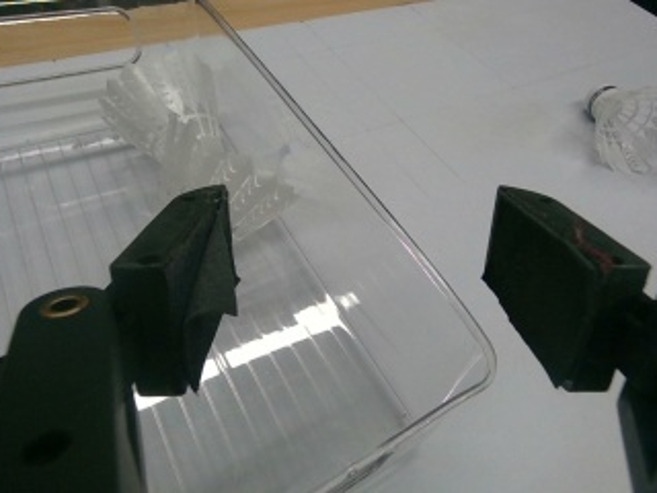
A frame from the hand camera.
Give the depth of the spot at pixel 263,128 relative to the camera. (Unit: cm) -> 29.9
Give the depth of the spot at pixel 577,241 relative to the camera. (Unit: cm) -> 8.1
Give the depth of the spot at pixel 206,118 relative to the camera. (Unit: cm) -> 23.4
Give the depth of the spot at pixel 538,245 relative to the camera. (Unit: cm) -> 8.8
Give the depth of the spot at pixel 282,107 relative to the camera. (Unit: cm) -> 19.6
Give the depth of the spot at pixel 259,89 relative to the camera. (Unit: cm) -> 21.0
